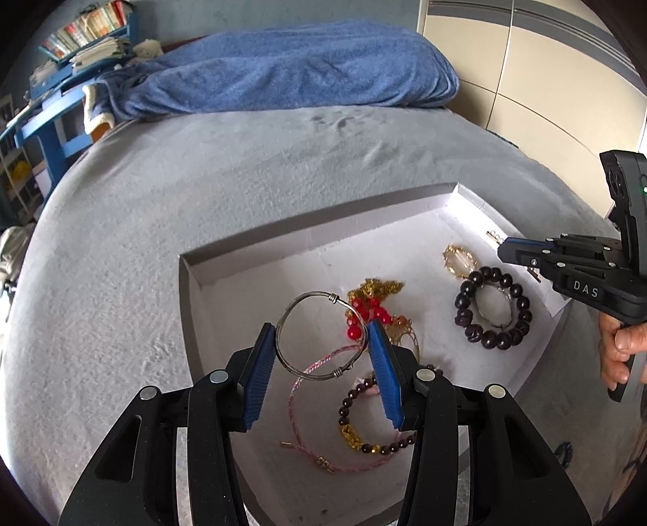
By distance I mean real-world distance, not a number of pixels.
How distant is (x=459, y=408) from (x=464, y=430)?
0.262 ft

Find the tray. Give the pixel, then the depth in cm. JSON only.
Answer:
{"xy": [194, 283], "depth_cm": 15.9}

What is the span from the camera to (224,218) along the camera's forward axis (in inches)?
9.40

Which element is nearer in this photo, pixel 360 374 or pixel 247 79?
pixel 360 374

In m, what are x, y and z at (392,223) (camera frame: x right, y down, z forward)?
(0.067, -0.044, 0.235)

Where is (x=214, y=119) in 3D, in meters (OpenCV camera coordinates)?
(-0.281, -0.380, 0.513)

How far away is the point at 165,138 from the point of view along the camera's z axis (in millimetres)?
428

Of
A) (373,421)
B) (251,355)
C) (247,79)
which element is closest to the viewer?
(251,355)

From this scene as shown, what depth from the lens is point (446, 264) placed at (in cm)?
19.8

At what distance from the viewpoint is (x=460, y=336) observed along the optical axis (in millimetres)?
158

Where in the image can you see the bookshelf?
(87, 30)

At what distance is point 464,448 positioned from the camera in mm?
100

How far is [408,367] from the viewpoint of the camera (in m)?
0.081

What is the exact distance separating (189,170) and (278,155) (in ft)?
0.449

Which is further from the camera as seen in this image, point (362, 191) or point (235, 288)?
point (362, 191)

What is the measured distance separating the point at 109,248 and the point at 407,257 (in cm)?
30.7

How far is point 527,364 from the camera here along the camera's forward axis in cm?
13.9

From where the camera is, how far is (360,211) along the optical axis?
0.207m

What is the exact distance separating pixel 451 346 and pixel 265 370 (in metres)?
0.129
